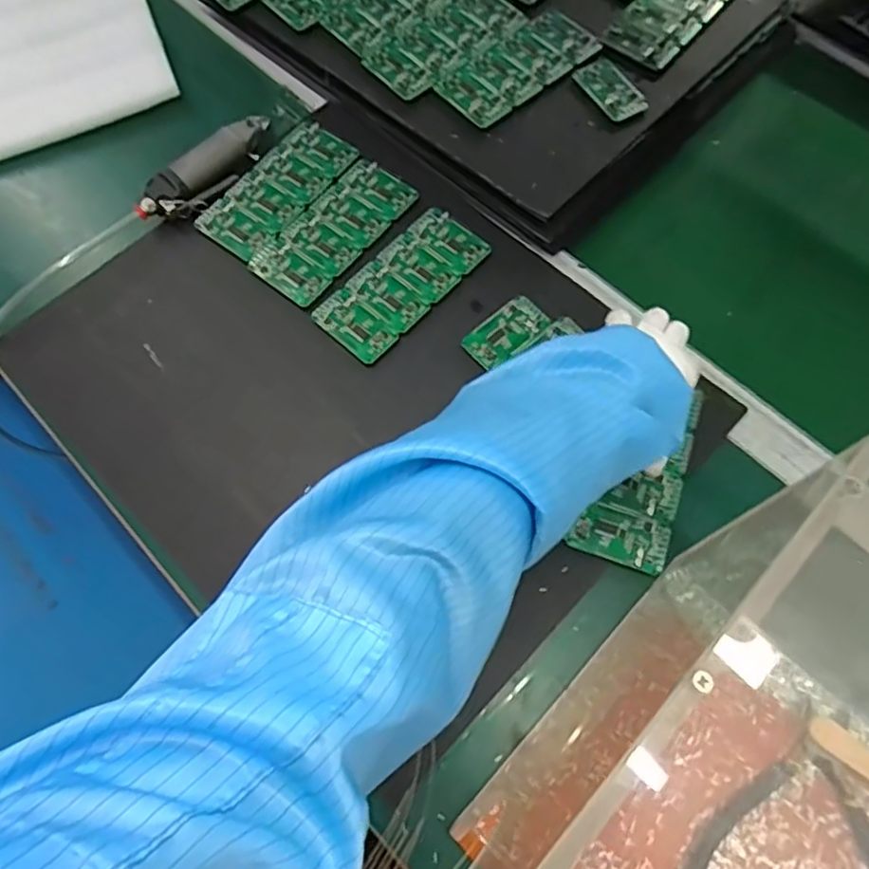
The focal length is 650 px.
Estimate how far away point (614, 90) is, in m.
0.611
